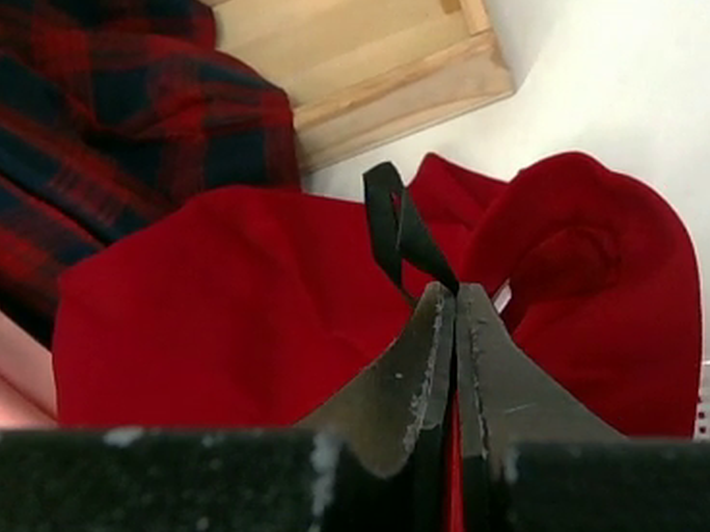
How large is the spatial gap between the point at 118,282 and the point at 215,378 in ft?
0.250

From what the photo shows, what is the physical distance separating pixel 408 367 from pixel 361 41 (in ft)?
1.775

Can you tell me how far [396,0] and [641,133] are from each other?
0.247m

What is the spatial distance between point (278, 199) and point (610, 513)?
446 millimetres

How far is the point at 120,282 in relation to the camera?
0.443 metres

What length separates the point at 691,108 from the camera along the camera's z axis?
1.511ft

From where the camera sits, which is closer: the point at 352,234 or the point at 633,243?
the point at 633,243

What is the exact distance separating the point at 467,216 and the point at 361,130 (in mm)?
118

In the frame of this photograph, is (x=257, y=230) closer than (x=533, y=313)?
No

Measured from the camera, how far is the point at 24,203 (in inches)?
17.09

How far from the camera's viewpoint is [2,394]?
19.56 inches

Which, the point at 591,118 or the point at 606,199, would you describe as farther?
the point at 591,118

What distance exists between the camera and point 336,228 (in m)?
0.474

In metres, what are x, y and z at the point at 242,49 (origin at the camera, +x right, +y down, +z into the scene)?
(-0.096, -0.188, 0.663)

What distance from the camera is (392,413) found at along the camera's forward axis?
84mm

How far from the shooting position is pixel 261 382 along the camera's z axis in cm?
44.4

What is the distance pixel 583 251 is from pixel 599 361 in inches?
1.34

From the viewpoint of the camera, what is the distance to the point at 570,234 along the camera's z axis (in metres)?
0.223

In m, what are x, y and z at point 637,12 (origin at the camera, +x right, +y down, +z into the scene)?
(0.202, -0.182, 0.513)

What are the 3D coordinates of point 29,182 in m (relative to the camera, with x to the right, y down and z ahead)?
(-0.174, -0.046, 0.431)

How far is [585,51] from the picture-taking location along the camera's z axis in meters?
0.516
